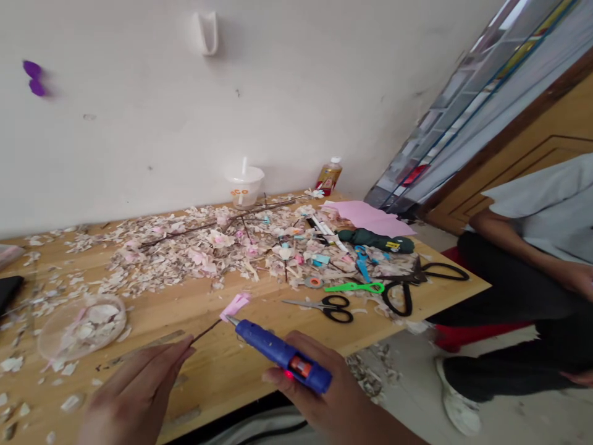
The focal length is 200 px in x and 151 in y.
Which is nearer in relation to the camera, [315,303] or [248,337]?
[248,337]

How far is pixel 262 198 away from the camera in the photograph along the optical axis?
2.297ft

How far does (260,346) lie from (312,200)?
61.7cm

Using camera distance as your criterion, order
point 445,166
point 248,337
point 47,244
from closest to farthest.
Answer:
point 248,337 → point 47,244 → point 445,166

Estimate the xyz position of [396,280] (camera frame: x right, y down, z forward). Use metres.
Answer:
(0.215, 0.173, 0.512)

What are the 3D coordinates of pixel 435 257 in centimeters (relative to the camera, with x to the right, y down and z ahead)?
(34.5, 12.1, 60.9)

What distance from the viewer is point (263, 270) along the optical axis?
452mm

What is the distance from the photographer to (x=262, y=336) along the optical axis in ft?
0.650

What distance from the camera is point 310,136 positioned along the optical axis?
2.058 feet

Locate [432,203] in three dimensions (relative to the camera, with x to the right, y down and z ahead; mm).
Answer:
(1045, -209, 1879)

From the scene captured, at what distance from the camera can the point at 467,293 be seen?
534 mm

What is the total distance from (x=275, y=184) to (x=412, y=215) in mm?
1711

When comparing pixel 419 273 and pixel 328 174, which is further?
pixel 328 174

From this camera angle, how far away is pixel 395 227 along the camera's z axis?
66.5cm

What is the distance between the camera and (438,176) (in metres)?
1.728

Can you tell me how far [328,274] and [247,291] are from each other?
0.622 ft

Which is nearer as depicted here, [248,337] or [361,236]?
[248,337]

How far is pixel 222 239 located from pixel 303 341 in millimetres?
273

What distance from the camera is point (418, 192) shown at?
6.063 feet

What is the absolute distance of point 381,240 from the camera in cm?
56.1

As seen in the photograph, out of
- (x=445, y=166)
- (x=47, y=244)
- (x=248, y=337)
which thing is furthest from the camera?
(x=445, y=166)

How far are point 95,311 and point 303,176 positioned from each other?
73.5 centimetres

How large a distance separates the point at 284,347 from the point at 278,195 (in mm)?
621
